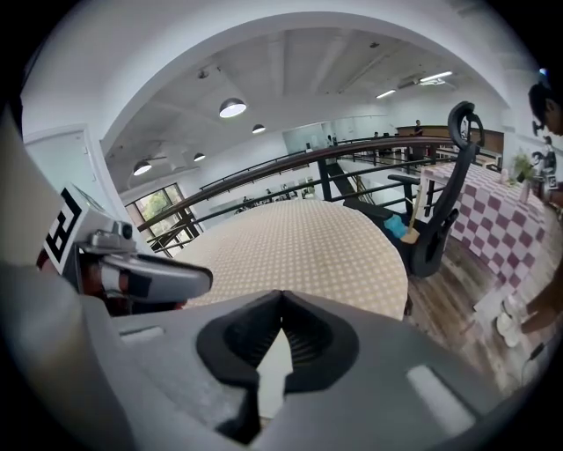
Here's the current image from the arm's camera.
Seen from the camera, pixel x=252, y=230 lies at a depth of 64.1 centimeters.
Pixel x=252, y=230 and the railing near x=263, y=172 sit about 53.8 centimeters from each other.
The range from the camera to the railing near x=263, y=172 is 96.3 centimeters.
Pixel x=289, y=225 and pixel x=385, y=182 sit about 434.3 centimeters from each other.
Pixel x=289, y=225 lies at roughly 57.5 centimeters from the camera.
